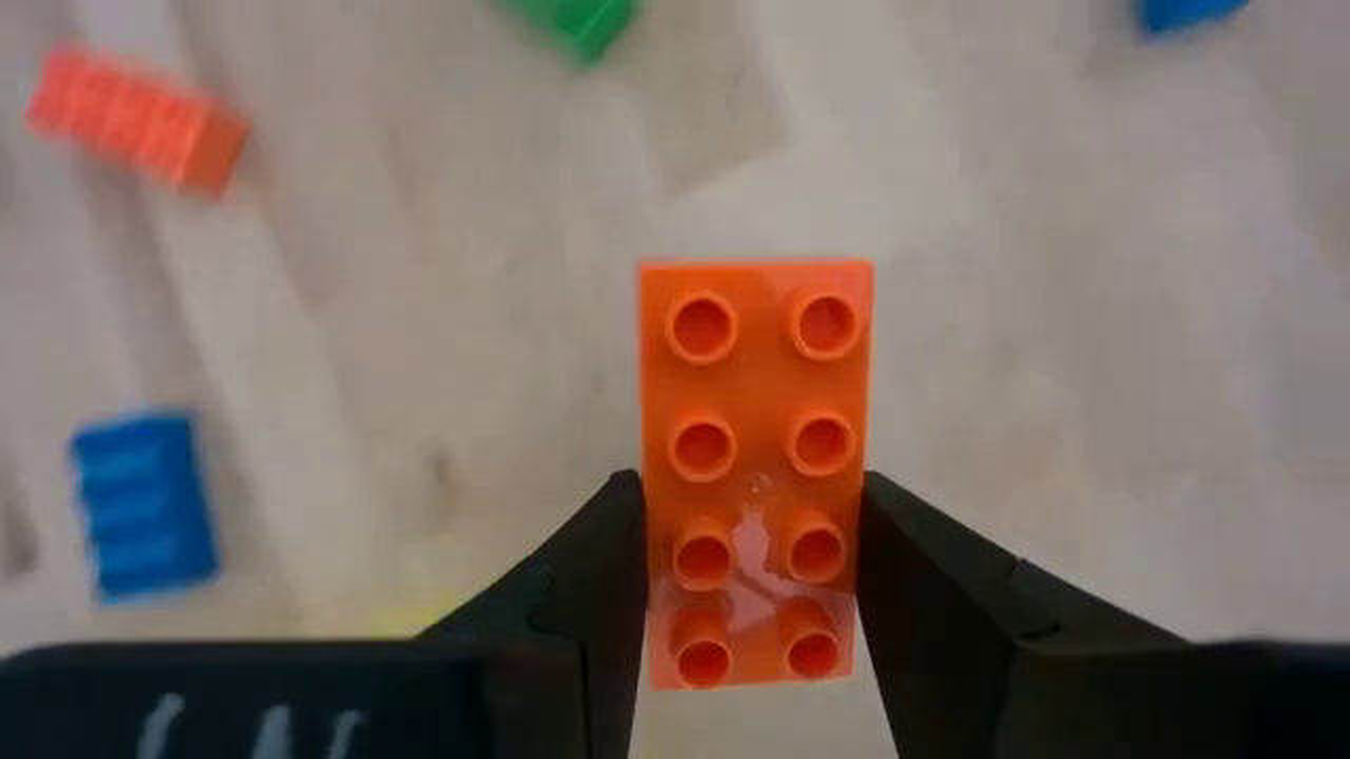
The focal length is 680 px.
Query: Wedging a spacer between the blue block near (133, 454) and the orange block near (756, 327), should it be placed just left or right of the blue block near (133, 454) in the image?
Result: Right
Query: Is the blue block near (133, 454) less or more of a hazard to an arm working on the right side of the view than to one on the left?
Result: Less
